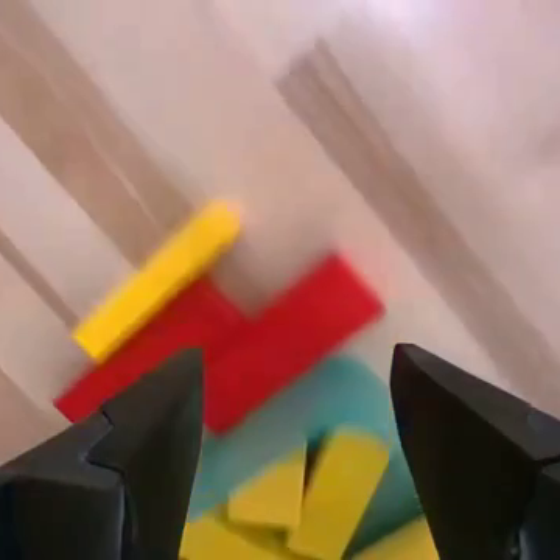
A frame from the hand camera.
**If the yellow block located at (157, 280) had to be moved to sit on the centre marker, should it go left or right?**
Right

**Suppose a camera move to centre the yellow block located at (157, 280) is too small. Which side of centre will the yellow block located at (157, 280) still be on, right or left?**
Left

